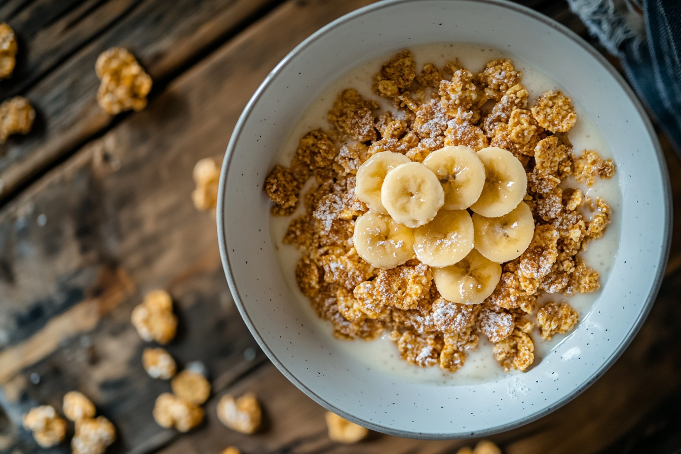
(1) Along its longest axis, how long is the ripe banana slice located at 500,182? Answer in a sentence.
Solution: The longest visible dimension of the ripe banana slice located at 500,182 is 0.026 meters.
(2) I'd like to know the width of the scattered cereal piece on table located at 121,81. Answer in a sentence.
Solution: The scattered cereal piece on table located at 121,81 is approximately 0.025 meters in width.
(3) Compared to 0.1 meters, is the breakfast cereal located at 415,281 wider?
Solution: Yes
